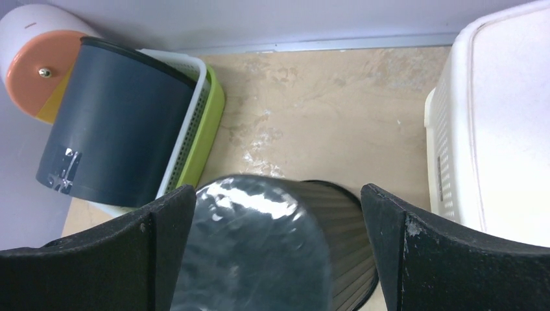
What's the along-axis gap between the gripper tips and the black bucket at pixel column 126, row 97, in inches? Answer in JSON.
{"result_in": 11.5}
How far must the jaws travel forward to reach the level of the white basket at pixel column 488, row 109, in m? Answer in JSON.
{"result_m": 0.125}
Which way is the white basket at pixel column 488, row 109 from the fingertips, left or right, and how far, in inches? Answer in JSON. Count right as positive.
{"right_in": 8.0}
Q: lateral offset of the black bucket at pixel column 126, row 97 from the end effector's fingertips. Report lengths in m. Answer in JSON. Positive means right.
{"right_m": -0.256}
